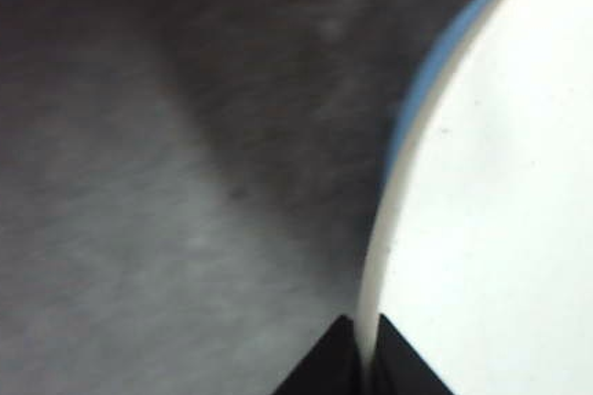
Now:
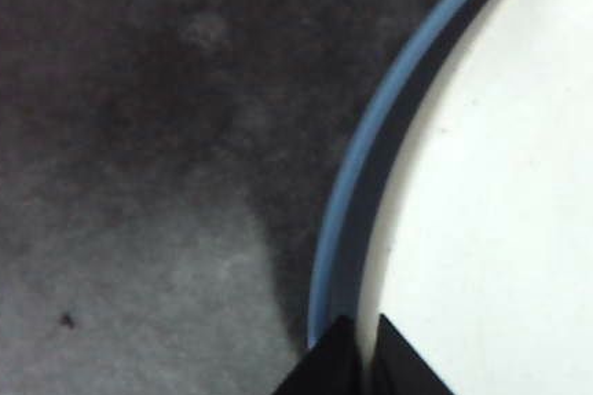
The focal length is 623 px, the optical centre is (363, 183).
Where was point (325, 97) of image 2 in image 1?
[392, 75]
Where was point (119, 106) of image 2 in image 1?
[285, 65]
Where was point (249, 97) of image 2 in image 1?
[351, 69]
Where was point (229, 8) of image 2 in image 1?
[344, 18]
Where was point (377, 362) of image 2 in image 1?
on the gripper
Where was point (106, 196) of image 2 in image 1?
[272, 117]
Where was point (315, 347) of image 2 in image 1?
on the gripper
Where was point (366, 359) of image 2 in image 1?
on the gripper
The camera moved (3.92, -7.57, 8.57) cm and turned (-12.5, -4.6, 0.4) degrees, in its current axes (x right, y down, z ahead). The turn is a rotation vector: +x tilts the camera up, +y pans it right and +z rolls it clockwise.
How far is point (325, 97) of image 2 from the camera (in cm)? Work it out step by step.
Match in image 1: (392, 75)
Lens distortion: small
Without the rotation = (392, 75) rotated by (12.5, 4.6, -0.4) degrees = (445, -75)
Disparity in y = -75 - 97 = -172 px
Pixels from centre = -75 - 183 = -258 px
Depth = (focal length · move down - pixels from centre · move ahead) / disparity = (623 · (-7.57) - (-258) · 8.57) / (-172) = (-4716.11 - (-2211.06)) / (-172) = -2505.05 / (-172) = 14.6 cm
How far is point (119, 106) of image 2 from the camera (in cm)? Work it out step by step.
Match in image 1: (285, 65)
Lens distortion: small
Without the rotation = (285, 65) rotated by (12.5, 4.6, -0.4) degrees = (331, -83)
Disparity in x = 331 - 119 = 212 px
Pixels from centre = 331 - 363 = -32 px
Depth = (focal length · move right - pixels from centre · move ahead) / disparity = (623 · 3.92 - (-32) · 8.57) / 212 = (2442.16 - (-274.24)) / 212 = 2716.4 / 212 = 12.8 cm
